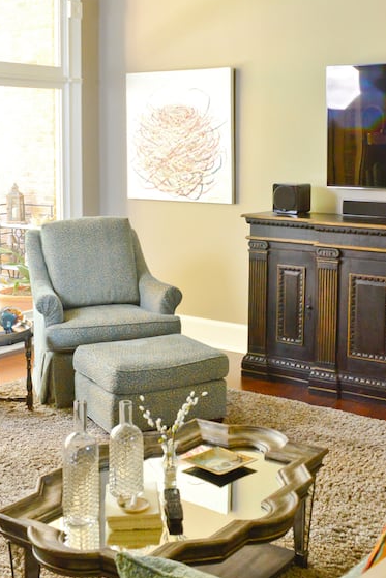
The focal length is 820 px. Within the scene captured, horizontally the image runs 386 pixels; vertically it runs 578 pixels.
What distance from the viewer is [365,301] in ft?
15.2

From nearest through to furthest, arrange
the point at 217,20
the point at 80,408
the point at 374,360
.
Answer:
the point at 80,408 < the point at 374,360 < the point at 217,20

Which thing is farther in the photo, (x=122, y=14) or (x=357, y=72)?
(x=122, y=14)

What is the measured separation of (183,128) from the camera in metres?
5.73

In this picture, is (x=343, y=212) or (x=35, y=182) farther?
(x=35, y=182)

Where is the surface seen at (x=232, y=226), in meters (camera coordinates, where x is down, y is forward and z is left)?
(-0.43, 5.65, -0.27)

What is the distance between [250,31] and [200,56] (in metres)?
0.44

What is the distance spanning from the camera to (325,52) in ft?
16.6

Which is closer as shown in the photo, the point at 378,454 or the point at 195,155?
the point at 378,454

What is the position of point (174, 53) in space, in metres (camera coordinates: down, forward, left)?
(-1.69, 5.76, 0.13)

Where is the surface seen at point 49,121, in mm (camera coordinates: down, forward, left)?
(-1240, 6010, 1066)

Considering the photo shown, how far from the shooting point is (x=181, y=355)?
4018 millimetres

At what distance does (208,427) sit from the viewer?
3.23 metres

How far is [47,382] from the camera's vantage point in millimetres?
4484

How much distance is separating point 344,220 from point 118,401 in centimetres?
176

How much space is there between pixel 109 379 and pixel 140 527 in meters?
1.45

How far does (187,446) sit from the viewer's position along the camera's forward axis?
3102mm

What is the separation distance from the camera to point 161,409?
12.9 ft

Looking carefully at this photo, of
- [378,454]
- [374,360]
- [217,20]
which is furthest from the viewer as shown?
[217,20]

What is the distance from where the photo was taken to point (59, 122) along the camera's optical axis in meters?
6.06

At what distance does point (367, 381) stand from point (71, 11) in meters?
3.39

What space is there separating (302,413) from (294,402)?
174mm

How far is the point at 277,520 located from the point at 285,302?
104 inches
